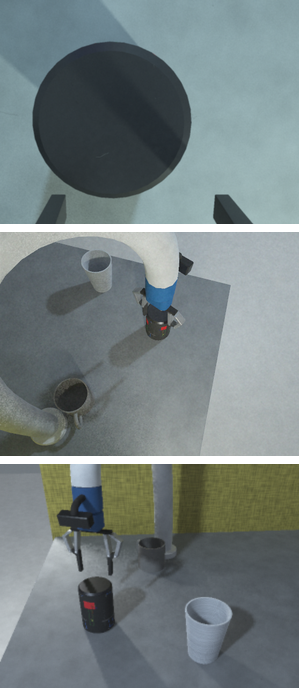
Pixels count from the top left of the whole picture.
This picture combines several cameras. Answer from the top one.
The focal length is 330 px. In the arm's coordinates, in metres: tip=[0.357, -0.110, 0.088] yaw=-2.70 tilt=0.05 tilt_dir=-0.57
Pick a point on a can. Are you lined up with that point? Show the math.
Can: at (112, 120)
Going straight down, the gripper lands at: (135, 142)
Error right in the picture ~ -0.013 m
Error up in the picture ~ 0.038 m
Picture right, in the arm's axes = (cos(yaw), sin(yaw)) = (cos(-2.70), sin(-2.70)) = (-0.904, -0.427)
Picture up, in the arm's axes = (-sin(yaw), cos(yaw)) = (0.427, -0.904)
Move = error right * picture right + error up * picture up = -0.013 * (-0.904, -0.427) + 0.038 * (0.427, -0.904) = (0.028, -0.029) m
Goal = tip + move = (0.357, -0.110) + (0.028, -0.029) = (0.385, -0.139) m
Length of the move = sqrt(0.028**2 + (-0.029)**2) = 0.040 m
Lined up (within 0.02 m)? 0.040 >= 0.02, so no
